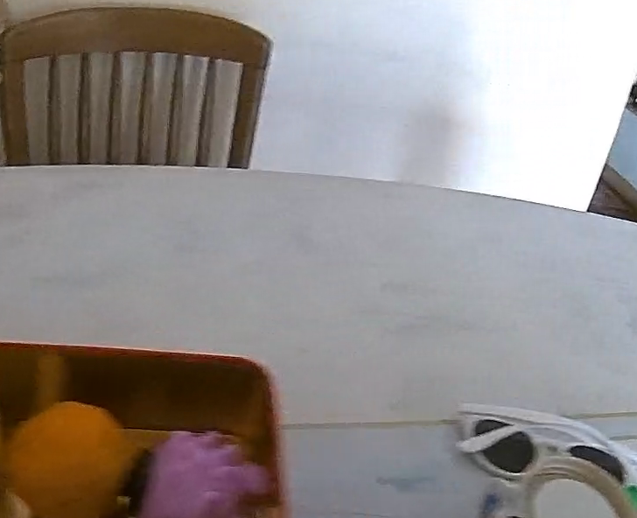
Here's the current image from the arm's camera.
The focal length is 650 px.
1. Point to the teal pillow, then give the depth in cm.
not visible
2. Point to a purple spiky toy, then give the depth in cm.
(x=198, y=493), 23.8 cm
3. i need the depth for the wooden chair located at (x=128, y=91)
roughly 108.3 cm
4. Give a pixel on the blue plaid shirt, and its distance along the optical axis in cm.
no blue plaid shirt in view
